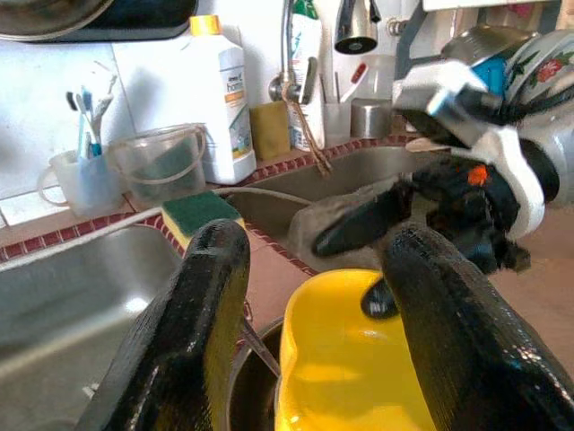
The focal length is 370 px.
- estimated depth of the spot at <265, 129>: 24.4 in
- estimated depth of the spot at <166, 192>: 18.0 in
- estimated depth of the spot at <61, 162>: 18.0 in
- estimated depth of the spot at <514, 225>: 8.2 in
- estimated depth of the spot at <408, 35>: 27.3 in
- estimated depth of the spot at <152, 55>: 20.1 in
